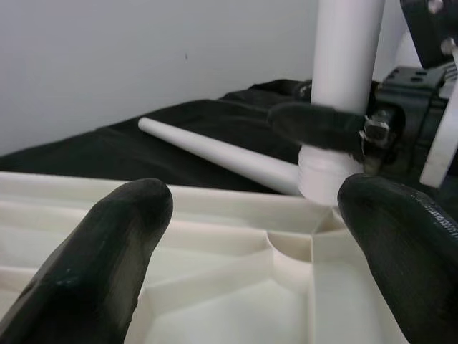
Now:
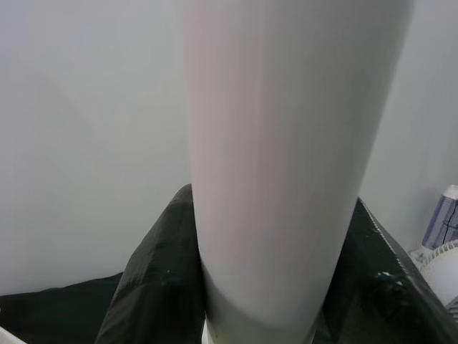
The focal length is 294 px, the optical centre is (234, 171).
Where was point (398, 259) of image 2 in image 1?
on the gripper
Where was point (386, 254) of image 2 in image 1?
on the gripper
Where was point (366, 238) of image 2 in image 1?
on the gripper
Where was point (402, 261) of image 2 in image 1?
on the gripper
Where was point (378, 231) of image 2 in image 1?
on the gripper
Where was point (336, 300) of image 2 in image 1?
on the gripper
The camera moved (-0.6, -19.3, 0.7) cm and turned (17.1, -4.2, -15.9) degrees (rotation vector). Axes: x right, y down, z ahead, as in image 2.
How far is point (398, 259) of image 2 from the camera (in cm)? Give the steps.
In image 1: it moves with the camera, so can't triangulate
Depth by eye ≈ 5.9 cm
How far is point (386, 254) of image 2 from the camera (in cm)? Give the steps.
In image 1: it moves with the camera, so can't triangulate
Depth by eye ≈ 5.9 cm
